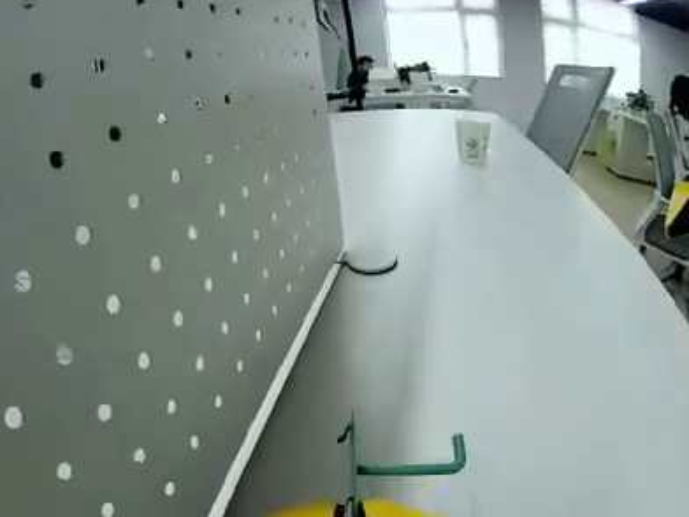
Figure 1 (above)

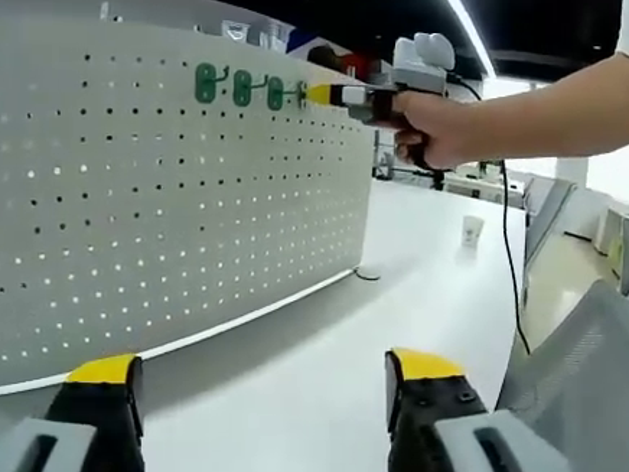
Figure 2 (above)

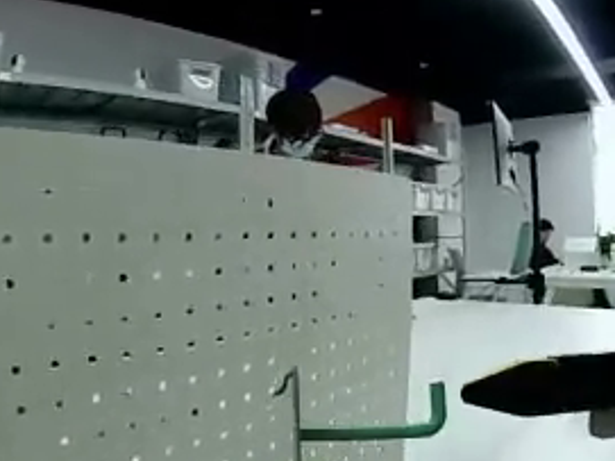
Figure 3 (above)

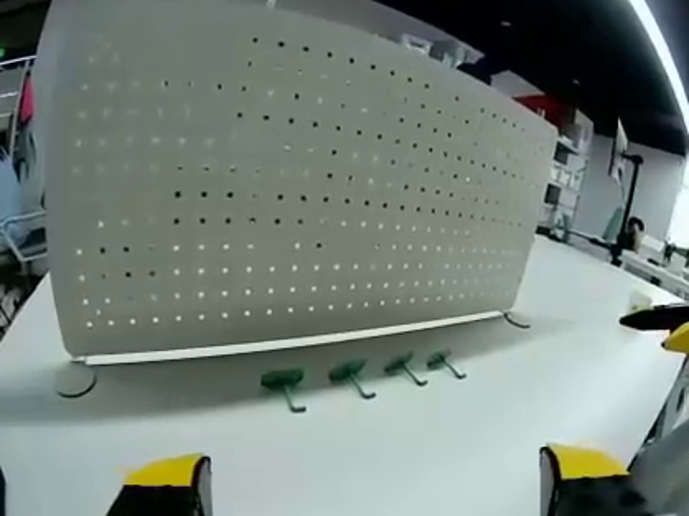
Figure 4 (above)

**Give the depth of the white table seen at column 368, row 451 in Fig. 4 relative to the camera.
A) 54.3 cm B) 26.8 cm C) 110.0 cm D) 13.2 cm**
B

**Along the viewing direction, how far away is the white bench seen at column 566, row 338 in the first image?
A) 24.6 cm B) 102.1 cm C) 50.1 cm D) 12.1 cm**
A

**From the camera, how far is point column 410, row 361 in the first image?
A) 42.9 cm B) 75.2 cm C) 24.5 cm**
C

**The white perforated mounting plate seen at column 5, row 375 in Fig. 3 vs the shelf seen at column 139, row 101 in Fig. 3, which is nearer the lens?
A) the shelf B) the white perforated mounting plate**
B

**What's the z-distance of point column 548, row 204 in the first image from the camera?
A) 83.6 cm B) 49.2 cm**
B

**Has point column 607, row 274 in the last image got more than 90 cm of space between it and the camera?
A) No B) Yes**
B

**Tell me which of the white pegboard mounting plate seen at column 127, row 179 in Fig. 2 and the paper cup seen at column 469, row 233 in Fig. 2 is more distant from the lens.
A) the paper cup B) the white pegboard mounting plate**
A

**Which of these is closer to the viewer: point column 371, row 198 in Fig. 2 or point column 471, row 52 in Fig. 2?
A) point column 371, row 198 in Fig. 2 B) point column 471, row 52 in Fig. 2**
A

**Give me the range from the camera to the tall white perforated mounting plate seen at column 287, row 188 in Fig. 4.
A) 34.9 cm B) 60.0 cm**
A

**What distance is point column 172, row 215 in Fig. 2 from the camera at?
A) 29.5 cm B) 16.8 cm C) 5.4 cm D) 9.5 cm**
A

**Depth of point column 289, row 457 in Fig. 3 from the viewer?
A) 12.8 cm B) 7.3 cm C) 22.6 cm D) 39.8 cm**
D

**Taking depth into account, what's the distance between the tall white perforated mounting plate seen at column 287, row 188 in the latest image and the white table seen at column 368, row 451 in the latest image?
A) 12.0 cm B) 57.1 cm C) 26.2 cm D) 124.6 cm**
C

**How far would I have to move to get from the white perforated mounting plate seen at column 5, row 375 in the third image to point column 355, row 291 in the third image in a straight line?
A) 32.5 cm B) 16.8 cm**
A

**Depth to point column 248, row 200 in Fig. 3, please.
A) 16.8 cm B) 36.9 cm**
B

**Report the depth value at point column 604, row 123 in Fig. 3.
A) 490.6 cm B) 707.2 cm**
A

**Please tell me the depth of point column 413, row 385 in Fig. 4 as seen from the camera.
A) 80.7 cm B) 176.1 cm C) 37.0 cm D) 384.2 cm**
C

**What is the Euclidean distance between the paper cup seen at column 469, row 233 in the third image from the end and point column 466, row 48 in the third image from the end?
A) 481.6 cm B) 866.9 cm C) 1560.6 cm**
A

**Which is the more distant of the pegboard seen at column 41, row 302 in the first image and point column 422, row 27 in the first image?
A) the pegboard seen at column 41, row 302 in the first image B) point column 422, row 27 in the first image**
B

